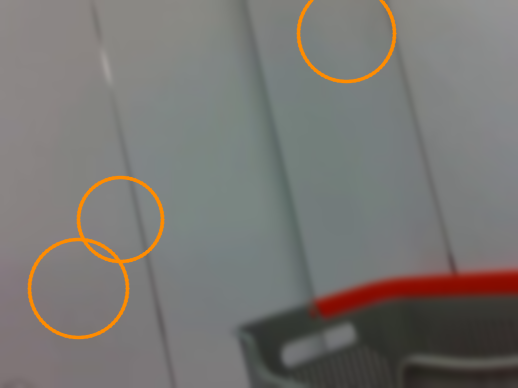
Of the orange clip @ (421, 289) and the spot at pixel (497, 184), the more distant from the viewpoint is the orange clip @ (421, 289).
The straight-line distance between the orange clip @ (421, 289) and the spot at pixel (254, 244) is 395 mm.
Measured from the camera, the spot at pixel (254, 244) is 941 mm away.
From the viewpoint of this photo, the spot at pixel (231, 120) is 955 mm away.
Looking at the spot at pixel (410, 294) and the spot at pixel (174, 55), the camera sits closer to the spot at pixel (410, 294).
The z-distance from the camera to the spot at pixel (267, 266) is 945 mm.
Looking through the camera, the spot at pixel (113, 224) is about 845 mm away.
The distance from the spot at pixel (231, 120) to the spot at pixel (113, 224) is 296 mm.
